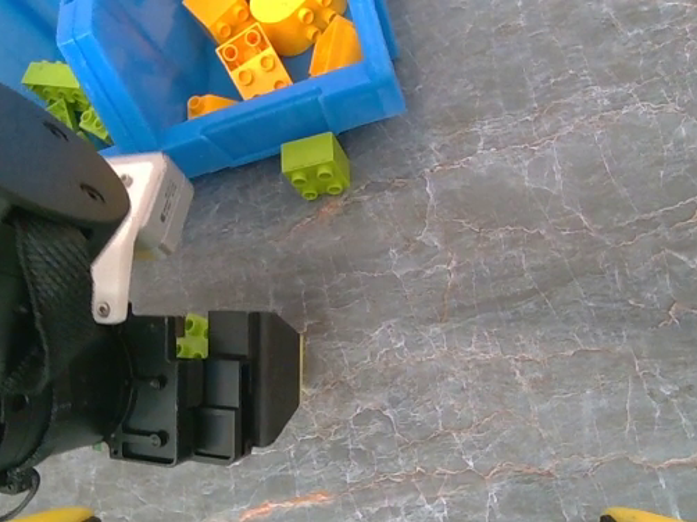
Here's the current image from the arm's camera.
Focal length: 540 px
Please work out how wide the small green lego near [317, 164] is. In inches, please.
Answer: About 1.5 inches, judging by the image.
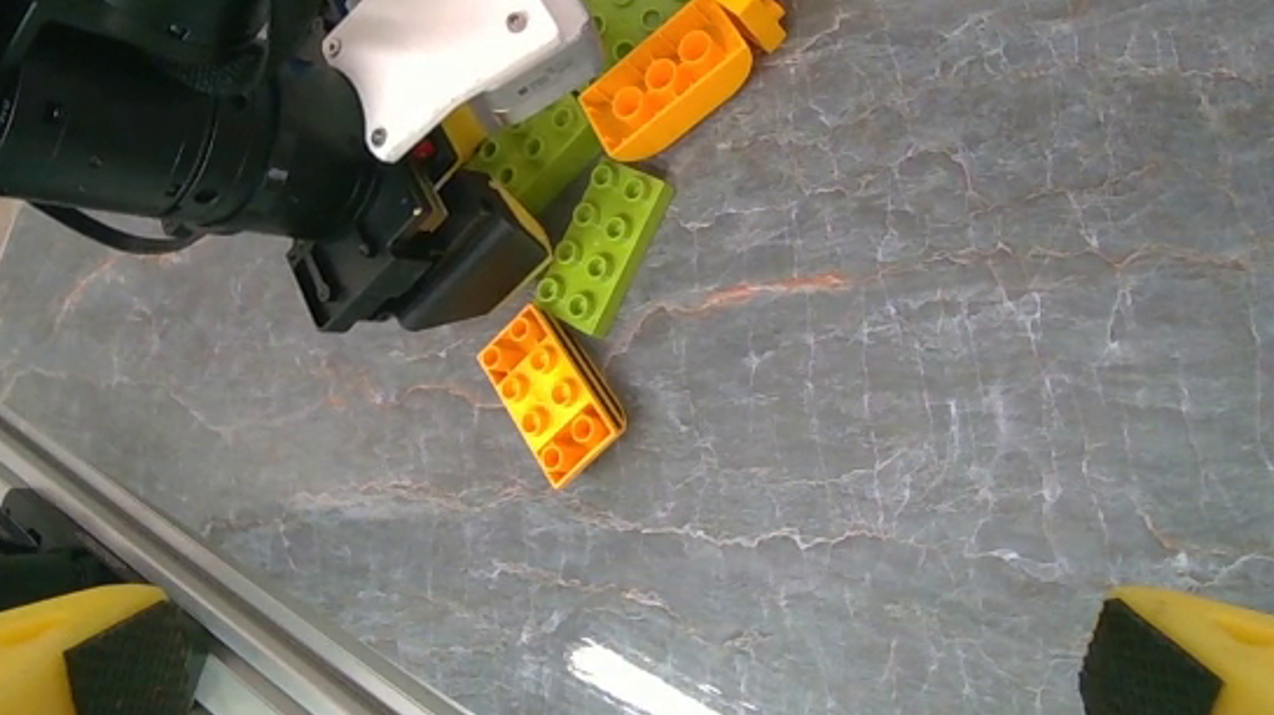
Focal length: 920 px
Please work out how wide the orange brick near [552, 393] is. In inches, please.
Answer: About 1.4 inches, judging by the image.
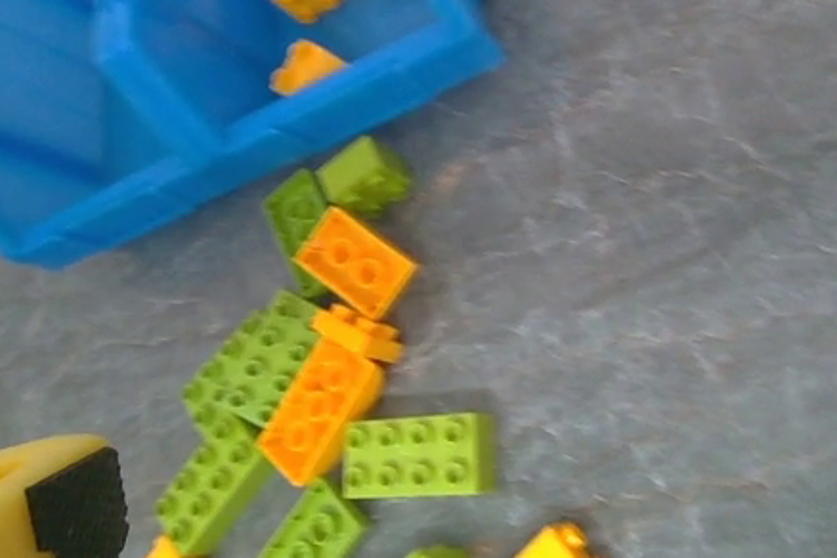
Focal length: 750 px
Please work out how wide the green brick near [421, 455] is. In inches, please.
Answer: About 1.3 inches, judging by the image.
